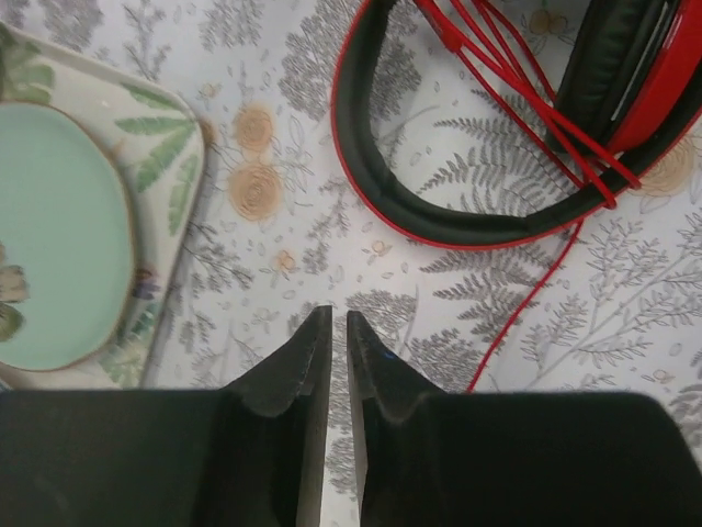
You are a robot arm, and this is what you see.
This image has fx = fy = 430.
The fingertips would draw level with the mint-green round plate near x=67, y=240 after a forward move of 0.14 m.
The approach-axis offset between the TCP and the earcup near x=618, y=30 is 0.09 m.
Relative to the gripper, the mint-green round plate near x=67, y=240 is on the left.
